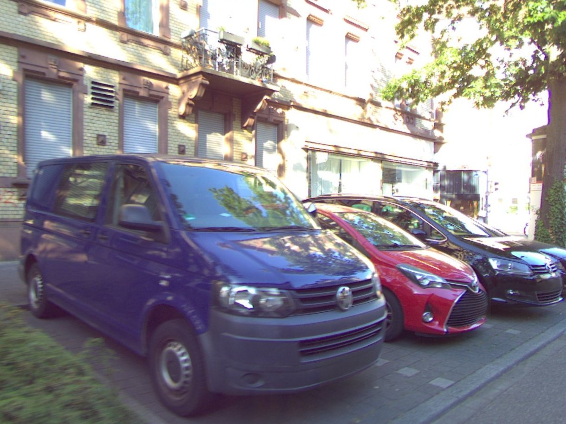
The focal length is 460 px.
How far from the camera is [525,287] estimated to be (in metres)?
6.90

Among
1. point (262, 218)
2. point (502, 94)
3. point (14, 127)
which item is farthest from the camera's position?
point (502, 94)

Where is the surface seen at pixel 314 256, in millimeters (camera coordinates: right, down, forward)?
(220, 313, 3409)

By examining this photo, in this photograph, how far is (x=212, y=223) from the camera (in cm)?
342

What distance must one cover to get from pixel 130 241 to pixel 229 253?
3.67 feet

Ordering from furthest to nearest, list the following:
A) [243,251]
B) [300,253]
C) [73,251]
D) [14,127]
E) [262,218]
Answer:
[14,127], [73,251], [262,218], [300,253], [243,251]

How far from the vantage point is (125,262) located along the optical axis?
147 inches

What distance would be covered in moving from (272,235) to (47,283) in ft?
9.97

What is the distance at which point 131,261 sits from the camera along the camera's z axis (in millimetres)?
3646

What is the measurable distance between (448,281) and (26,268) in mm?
5038

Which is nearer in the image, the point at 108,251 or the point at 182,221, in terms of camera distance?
the point at 182,221

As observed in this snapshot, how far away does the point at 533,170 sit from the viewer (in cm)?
1674

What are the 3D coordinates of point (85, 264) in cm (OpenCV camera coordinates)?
(-191, 49, 424)

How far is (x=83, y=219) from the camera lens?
4.33m

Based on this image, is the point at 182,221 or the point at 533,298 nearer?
the point at 182,221

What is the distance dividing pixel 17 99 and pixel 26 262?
4.96 m

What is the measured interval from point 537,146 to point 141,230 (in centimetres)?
1620

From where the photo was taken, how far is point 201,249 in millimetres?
3116

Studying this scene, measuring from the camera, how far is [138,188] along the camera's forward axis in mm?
6695

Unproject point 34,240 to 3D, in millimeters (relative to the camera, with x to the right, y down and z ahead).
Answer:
(-3007, 329, 5244)

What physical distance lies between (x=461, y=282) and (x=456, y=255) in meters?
0.67

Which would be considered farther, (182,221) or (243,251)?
(182,221)

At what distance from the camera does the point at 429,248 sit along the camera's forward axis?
6.04m
